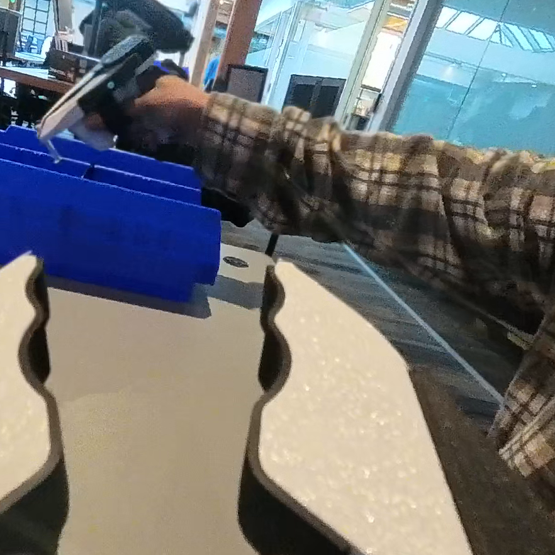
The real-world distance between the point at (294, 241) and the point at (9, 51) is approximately 256.9 cm.
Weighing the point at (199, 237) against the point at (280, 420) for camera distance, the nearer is the point at (280, 420).
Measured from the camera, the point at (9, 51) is 344.0 cm away.
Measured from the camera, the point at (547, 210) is 46.0 cm away.
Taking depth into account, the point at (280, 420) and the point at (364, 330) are 3.3 cm apart.
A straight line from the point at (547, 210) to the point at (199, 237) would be 27.7 cm long.
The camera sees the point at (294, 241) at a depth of 413.2 cm.
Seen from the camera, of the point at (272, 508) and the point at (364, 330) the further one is the point at (364, 330).
